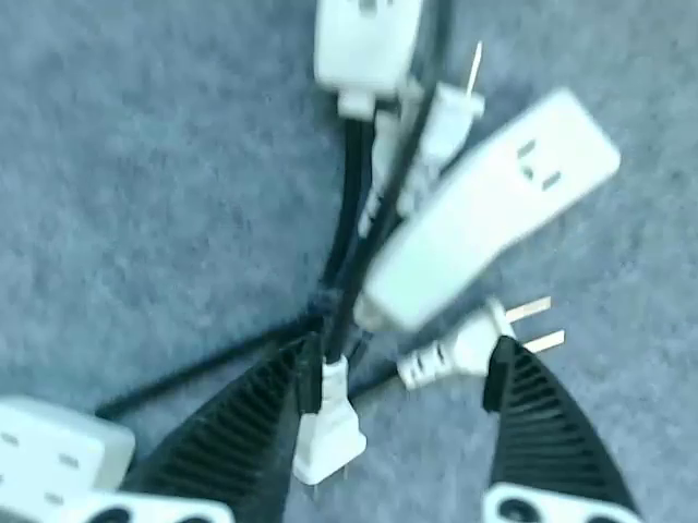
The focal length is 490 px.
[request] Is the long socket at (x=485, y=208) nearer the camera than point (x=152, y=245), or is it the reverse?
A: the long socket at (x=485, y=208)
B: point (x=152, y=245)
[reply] A: the long socket at (x=485, y=208)
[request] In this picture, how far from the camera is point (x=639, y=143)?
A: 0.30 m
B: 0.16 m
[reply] B: 0.16 m
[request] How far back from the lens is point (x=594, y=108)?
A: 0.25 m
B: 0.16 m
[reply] B: 0.16 m
